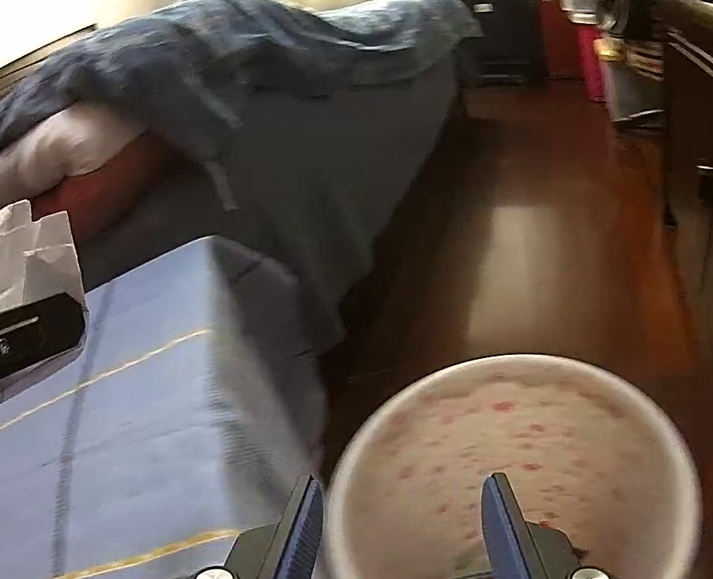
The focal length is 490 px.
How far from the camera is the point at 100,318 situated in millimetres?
382

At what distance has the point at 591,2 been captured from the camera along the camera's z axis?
5.455 ft

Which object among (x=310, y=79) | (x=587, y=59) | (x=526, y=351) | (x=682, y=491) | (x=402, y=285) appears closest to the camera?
(x=682, y=491)

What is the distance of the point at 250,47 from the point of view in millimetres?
590

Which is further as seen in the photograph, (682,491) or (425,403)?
(425,403)

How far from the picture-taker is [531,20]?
2106 millimetres

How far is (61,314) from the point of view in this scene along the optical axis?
137 millimetres

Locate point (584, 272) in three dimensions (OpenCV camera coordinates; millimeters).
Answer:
(524, -52, 1049)

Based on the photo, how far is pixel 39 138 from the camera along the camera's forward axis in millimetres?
472

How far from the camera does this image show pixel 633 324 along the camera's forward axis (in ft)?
2.885

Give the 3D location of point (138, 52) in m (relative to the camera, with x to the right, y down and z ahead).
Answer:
(-0.231, -0.257, 0.438)

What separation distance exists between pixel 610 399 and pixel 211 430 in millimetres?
249

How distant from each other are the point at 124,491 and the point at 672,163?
1.208 metres

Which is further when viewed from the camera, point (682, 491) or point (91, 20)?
point (91, 20)

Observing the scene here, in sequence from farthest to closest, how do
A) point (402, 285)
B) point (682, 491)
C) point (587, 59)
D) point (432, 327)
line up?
1. point (587, 59)
2. point (402, 285)
3. point (432, 327)
4. point (682, 491)

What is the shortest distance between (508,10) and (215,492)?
8.408 feet

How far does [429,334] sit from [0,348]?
0.944 metres

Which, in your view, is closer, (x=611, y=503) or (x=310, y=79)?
(x=611, y=503)

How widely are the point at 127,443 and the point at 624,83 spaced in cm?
191.1

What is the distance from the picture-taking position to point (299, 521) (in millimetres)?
90

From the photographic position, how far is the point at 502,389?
336 mm

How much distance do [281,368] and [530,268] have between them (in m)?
0.739

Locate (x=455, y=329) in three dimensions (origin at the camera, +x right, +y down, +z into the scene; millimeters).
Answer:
(206, 83, 1008)
